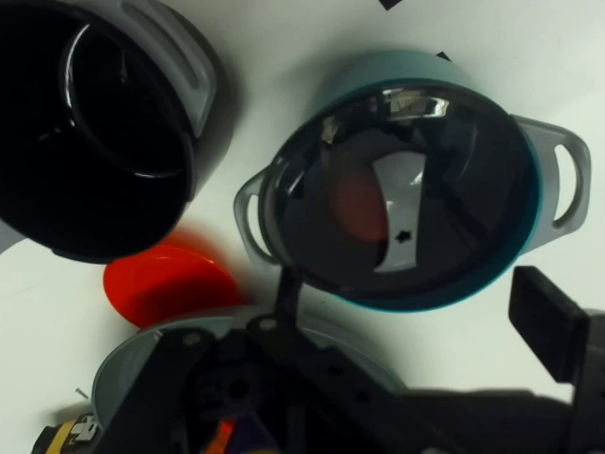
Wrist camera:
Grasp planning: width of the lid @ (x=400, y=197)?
0.114 m

